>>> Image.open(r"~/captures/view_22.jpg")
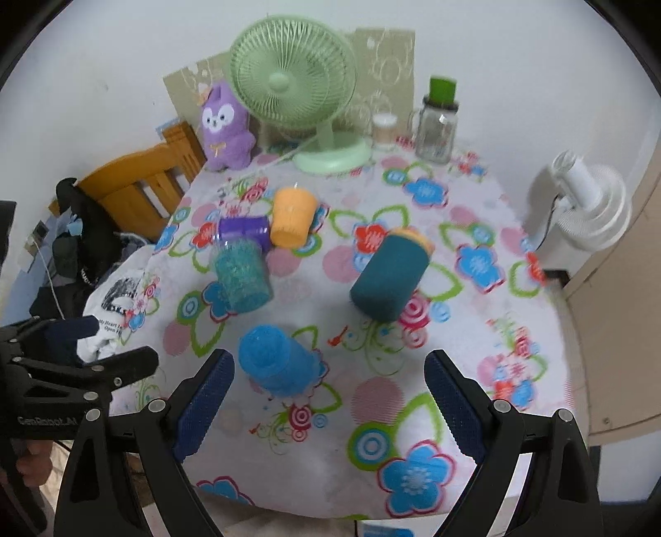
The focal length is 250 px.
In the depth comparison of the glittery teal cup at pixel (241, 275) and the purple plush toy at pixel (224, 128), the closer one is the glittery teal cup.
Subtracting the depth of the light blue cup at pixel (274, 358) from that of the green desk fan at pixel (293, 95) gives 90 mm.
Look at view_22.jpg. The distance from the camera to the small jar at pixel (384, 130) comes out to 471 mm.
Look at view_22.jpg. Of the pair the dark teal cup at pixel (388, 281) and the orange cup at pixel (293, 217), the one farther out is the orange cup.
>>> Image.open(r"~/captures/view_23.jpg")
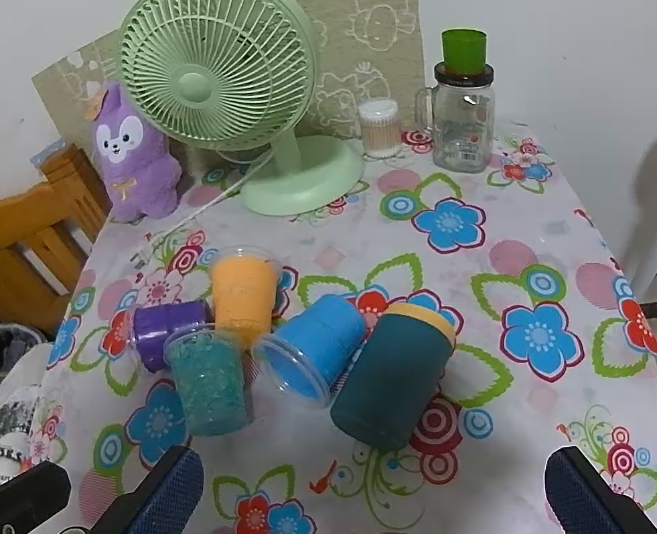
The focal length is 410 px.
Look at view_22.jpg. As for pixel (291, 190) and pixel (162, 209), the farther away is pixel (162, 209).
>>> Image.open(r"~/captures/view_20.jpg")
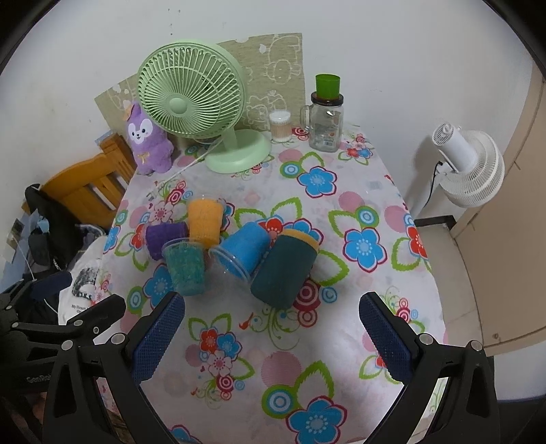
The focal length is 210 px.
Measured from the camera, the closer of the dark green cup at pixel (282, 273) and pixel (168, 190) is the dark green cup at pixel (282, 273).
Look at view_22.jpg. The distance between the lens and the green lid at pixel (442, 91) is 332 mm.
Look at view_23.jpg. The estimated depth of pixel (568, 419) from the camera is 280 mm.
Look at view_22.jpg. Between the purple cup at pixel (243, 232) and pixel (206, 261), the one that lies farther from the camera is pixel (206, 261).
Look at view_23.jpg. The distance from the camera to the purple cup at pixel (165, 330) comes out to 363 mm.
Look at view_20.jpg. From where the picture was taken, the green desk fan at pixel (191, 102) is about 276 mm away.
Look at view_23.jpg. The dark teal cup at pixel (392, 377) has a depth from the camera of 289 mm.
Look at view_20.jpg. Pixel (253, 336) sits 286 mm from the camera.
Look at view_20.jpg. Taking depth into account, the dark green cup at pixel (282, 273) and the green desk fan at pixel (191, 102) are 302 mm apart.
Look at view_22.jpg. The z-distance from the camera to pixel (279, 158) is 517 mm.
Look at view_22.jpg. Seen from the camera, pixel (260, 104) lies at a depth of 333 mm.
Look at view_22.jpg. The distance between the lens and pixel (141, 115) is 453 mm.
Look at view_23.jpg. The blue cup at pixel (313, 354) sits 308 mm from the camera.
